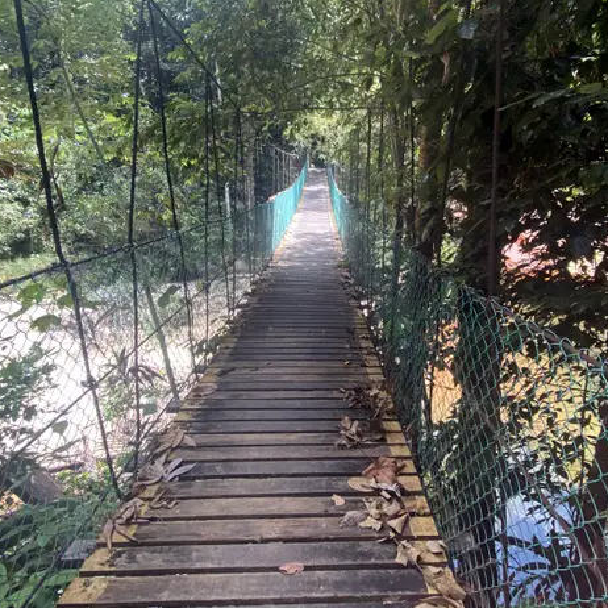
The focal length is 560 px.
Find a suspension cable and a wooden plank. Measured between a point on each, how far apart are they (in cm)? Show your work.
Suspension cable: pixel (130, 234), depth ≈ 219.1 cm
Wooden plank: pixel (242, 588), depth ≈ 158.2 cm
Difference across the image ≈ 115.2 cm
Depth difference = 219.1 - 158.2 = 60.9 cm
Total distance = sqrt(difference across the image^2 + depth difference^2) = sqrt(115.2^2 + 60.9^2) = 130.3 cm
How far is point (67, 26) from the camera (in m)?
2.915
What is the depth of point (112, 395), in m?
2.386
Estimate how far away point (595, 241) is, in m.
1.743
